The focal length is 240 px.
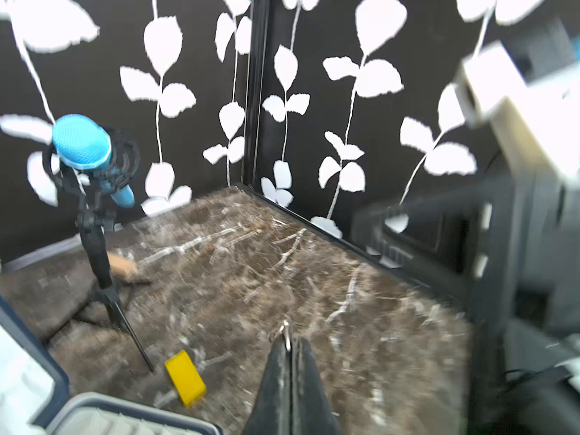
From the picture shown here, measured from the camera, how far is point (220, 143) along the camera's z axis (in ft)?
2.416

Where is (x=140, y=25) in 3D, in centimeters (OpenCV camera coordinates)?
(-28.9, -34.9, 46.4)

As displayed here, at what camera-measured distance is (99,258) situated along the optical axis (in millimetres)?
299

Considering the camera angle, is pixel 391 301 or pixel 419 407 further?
pixel 391 301

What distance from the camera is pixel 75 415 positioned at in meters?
0.234

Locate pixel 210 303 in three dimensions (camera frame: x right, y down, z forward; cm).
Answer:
(-14.2, 14.2, 43.9)

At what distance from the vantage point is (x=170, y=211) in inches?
25.11

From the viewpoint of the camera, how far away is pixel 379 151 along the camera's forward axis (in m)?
0.582

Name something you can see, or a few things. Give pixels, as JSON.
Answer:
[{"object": "jewelry chain", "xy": [285, 332]}]

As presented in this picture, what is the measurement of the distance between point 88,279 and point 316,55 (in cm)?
66.0

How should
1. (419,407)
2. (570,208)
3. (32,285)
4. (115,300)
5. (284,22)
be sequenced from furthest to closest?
(284,22), (32,285), (419,407), (115,300), (570,208)

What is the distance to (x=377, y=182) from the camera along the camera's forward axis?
0.610 metres

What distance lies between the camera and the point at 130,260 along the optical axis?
0.489m

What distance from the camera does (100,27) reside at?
422mm

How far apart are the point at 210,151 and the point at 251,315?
47.7cm

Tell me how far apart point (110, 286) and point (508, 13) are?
70.8 cm

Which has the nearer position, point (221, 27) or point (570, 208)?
point (570, 208)

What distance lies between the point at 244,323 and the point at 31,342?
25.6 cm
